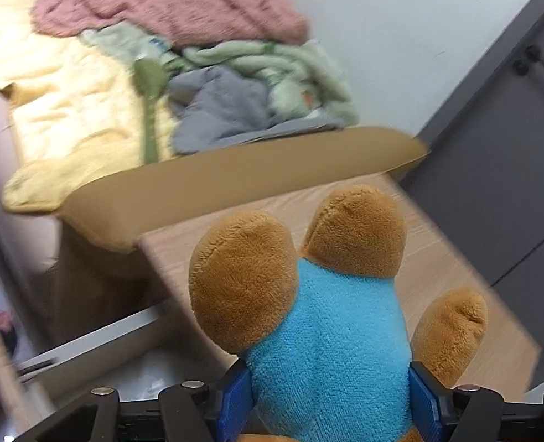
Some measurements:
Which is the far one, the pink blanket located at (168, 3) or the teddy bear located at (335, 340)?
the pink blanket

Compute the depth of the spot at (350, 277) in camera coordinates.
around 0.128 m

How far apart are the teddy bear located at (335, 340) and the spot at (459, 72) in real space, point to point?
around 1.256 m

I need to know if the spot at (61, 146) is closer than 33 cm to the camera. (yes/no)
no

